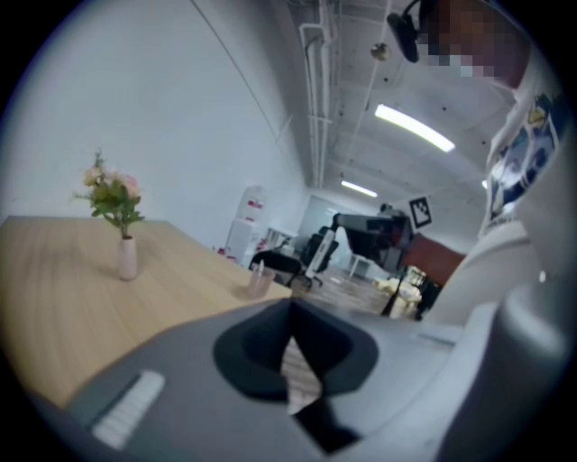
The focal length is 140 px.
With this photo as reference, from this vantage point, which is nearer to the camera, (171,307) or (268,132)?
(171,307)

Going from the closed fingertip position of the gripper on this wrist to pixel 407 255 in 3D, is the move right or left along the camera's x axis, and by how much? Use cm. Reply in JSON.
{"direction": "right", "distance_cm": 22.8}

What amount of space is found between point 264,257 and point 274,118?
184.4 centimetres

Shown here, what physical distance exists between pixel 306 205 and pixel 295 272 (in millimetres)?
4223

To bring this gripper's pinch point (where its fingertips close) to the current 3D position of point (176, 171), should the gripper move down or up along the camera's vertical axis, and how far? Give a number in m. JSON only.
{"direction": "up", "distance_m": 0.471}

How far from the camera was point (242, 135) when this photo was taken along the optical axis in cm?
121.3

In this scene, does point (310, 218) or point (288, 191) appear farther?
point (310, 218)

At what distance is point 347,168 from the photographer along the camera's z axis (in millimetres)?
4364

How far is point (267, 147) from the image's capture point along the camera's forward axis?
5.691 feet

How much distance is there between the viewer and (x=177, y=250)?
0.531 meters

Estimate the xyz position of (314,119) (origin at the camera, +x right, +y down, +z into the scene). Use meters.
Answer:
(0.398, -1.827, 1.836)

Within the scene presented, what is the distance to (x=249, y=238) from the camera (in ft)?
5.321

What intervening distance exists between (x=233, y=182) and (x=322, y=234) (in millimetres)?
1760

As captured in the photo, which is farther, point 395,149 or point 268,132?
point 395,149

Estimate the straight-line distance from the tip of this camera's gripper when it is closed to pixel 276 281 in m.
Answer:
1.388

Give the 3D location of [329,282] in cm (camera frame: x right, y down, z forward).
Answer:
(96.6, 126.6, 312.1)

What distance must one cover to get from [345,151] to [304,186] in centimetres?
184.7

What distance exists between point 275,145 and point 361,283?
444.8cm

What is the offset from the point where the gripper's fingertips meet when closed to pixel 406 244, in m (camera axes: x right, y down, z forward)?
(0.198, -0.030, 0.087)

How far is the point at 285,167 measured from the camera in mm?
2604

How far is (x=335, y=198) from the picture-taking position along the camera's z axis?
16.275ft

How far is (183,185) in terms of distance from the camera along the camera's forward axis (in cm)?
84.8

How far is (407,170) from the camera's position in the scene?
3.196m

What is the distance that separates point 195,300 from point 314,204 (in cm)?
507.6

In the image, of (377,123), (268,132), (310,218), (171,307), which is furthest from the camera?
(310,218)

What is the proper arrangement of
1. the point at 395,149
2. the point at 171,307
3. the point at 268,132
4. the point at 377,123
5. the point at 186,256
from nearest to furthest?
the point at 171,307 < the point at 186,256 < the point at 268,132 < the point at 377,123 < the point at 395,149

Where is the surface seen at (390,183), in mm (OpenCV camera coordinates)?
(3557, -1676, 3999)
